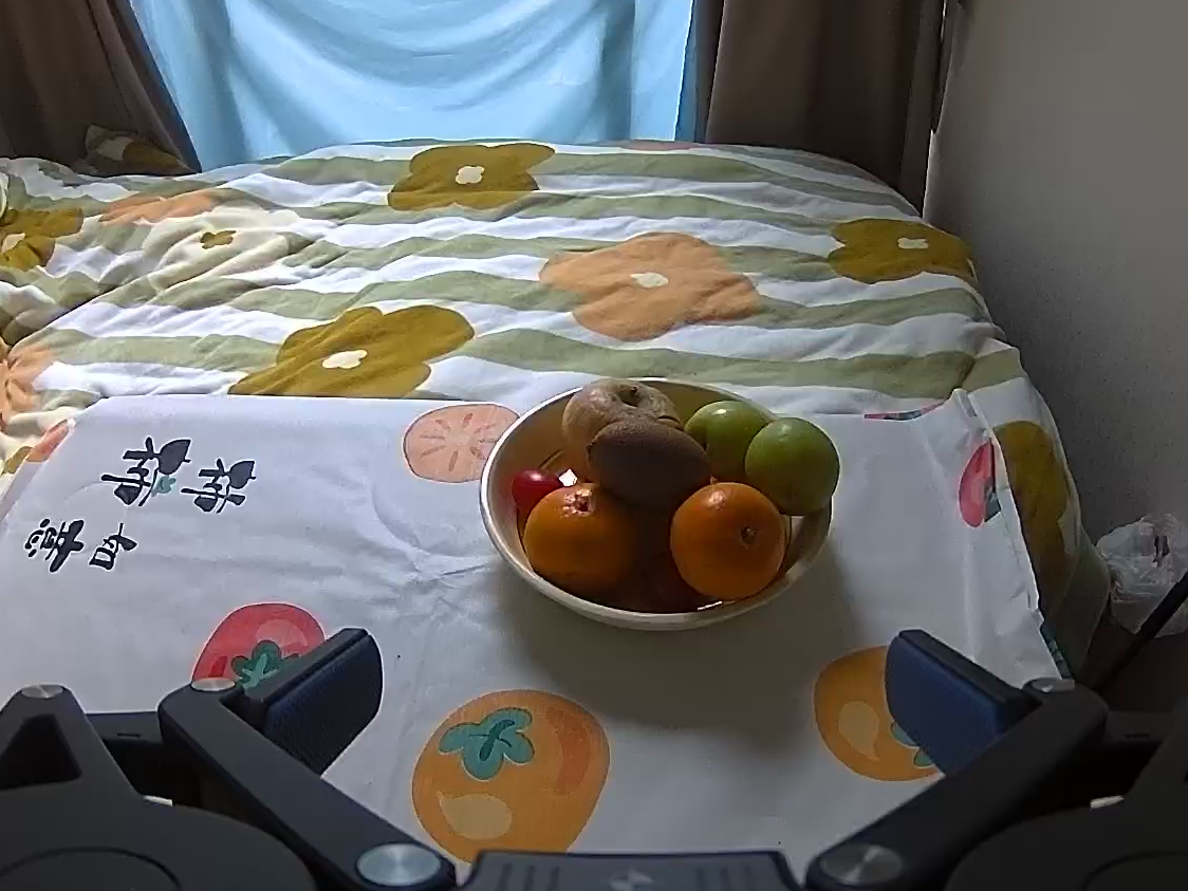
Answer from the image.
Which way should the camera pan to bring the green apple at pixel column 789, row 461 to the centre of the view, right or left? right
If the two vertical halves of the frame changed places, would the green apple be found to the right of the centre line? no
